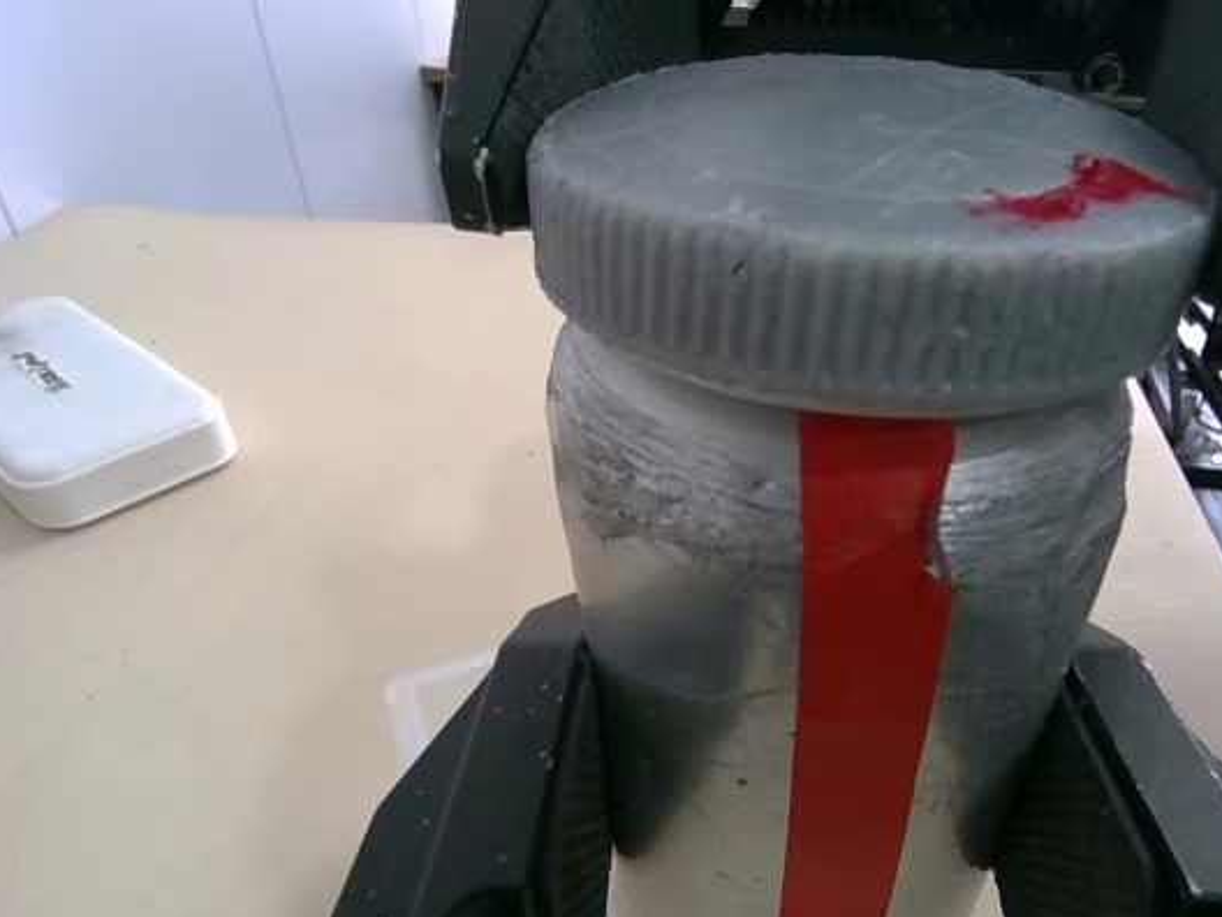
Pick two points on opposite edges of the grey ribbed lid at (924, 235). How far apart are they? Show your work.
True span ≈ 4.4 cm
Opposite edges: (533, 226), (1207, 243)
Span in the image = √((1207 - 533)² + (243 - 226)²) = 674 px
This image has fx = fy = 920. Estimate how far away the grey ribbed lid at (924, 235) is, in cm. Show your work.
Distance = focal length × true span / span in the image = 920 × 4.4 / 674 = 6.0 cm
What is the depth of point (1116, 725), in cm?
6.8
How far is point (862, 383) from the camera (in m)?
0.053
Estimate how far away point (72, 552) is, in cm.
34.9
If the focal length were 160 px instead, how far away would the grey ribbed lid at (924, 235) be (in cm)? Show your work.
Distance = focal length × true span / span in the image = 160 × 4.4 / 674 = 1.0 cm
